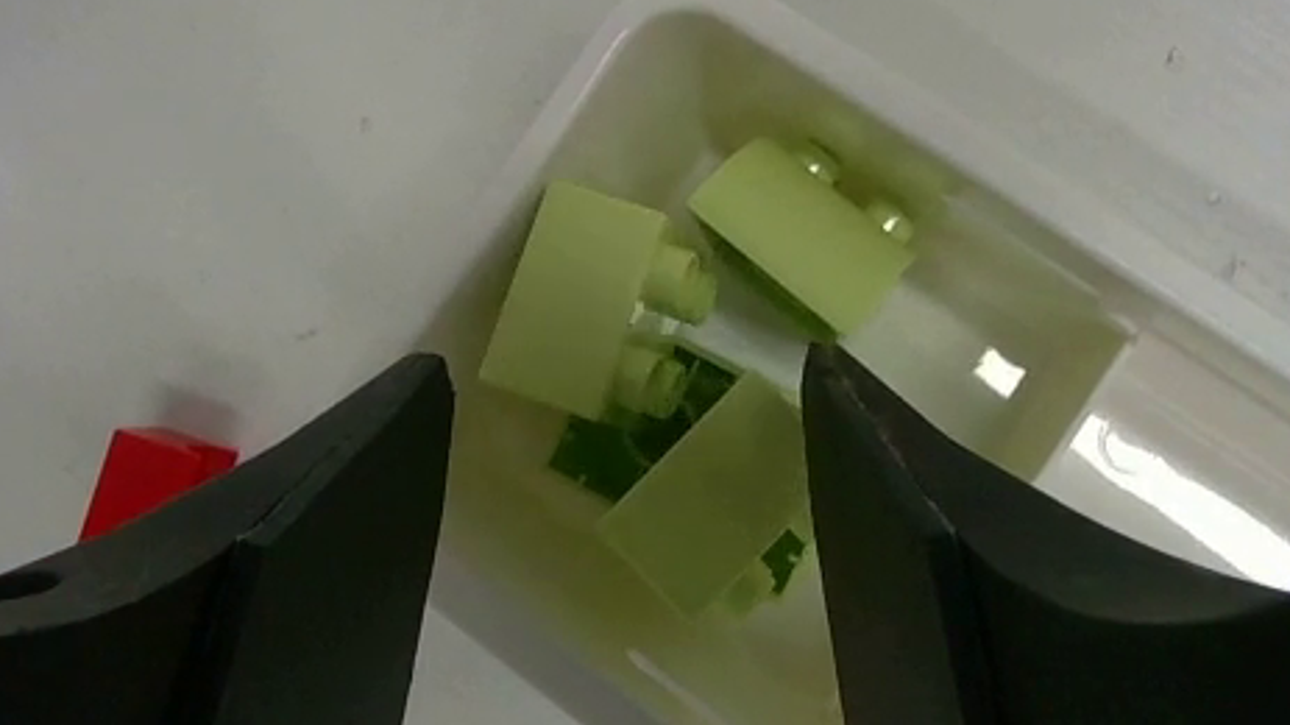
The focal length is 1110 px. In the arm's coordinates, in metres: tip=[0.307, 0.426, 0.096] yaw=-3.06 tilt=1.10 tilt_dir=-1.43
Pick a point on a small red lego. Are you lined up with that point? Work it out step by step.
Small red lego: pixel (151, 467)
Going straight down, the gripper lands at: (636, 380)
Offset right in the image ~ -0.102 m
Offset up in the image ~ -0.011 m
Image right, in the arm's axes = (cos(yaw), sin(yaw)) = (cos(-3.06), sin(-3.06)) = (-0.997, -0.082)
Image up, in the arm's axes = (-sin(yaw), cos(yaw)) = (0.082, -0.997)
Move = offset right * image right + offset up * image up = -0.102 * (-0.997, -0.082) + (-0.011) * (0.082, -0.997) = (0.101, 0.019) m
Target = tip + move = (0.307, 0.426) + (0.101, 0.019) = (0.408, 0.445) m
Length of the move = sqrt(0.101**2 + 0.019**2) = 0.103 m
Lined up (within 0.02 m)? 0.103 >= 0.02, so no
